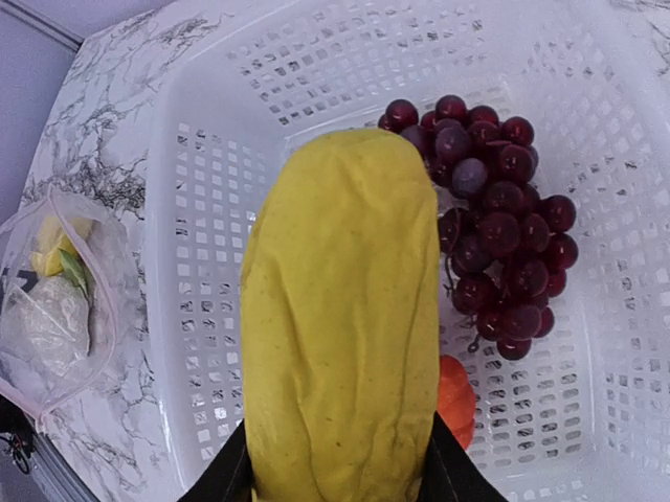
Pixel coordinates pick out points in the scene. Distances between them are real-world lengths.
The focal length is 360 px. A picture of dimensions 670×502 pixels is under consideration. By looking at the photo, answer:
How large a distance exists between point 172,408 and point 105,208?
0.32 meters

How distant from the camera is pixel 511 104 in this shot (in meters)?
0.22

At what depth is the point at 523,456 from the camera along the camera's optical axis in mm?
181

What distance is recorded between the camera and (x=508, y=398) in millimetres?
193

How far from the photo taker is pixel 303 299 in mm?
67

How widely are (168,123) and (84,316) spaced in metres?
0.28

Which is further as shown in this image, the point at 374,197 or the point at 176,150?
the point at 176,150

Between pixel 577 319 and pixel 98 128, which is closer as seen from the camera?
pixel 577 319

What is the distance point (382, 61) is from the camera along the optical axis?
219 millimetres

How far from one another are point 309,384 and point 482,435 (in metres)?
0.19

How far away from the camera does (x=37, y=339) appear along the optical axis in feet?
1.04

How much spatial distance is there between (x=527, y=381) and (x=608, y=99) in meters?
0.17

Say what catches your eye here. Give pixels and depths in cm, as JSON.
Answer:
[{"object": "white lattice basket", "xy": [209, 199], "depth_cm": 22.0}, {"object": "long yellow toy food", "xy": [344, 324], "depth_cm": 6.7}]

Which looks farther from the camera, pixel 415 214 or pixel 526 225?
pixel 526 225

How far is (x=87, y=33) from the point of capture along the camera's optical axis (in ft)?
1.82

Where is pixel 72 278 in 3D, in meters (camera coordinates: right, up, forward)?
(-0.302, -0.036, 0.356)

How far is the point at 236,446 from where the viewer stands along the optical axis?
0.230ft

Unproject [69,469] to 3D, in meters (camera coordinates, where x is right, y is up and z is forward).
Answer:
(-0.374, -0.321, 0.363)
